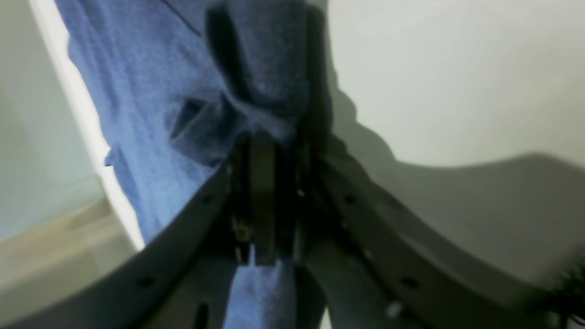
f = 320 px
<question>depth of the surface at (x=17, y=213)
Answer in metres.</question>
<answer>0.747 m</answer>
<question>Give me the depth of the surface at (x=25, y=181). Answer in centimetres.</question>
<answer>71.0 cm</answer>
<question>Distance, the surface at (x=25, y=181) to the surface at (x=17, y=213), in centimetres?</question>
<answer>9.9 cm</answer>
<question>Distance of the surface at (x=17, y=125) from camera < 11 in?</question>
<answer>nope</answer>
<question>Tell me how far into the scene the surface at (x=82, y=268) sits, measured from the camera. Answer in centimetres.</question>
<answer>80.7 cm</answer>
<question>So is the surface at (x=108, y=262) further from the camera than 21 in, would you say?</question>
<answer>yep</answer>
